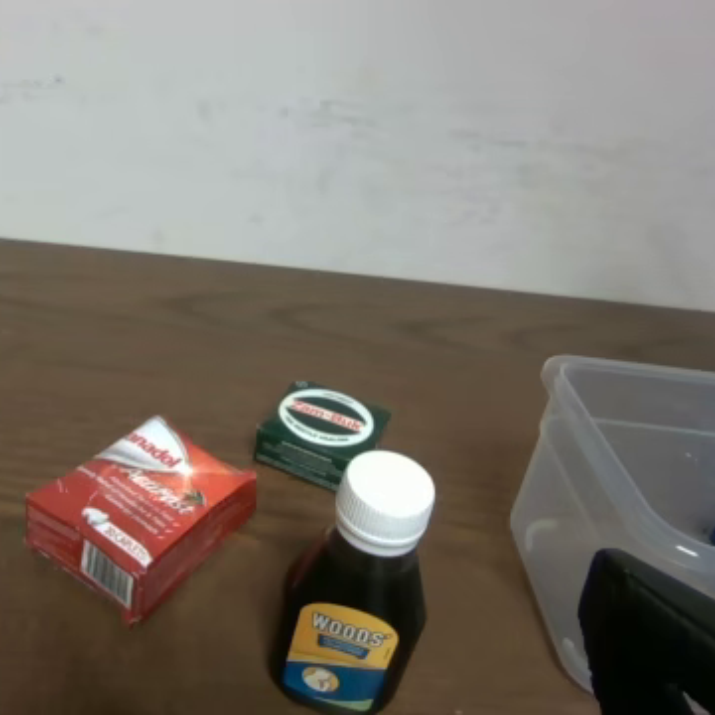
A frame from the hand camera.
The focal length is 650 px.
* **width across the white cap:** 3cm
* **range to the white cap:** 20cm
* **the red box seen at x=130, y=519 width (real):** 8cm
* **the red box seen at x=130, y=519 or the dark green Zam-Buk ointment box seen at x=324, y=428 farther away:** the dark green Zam-Buk ointment box
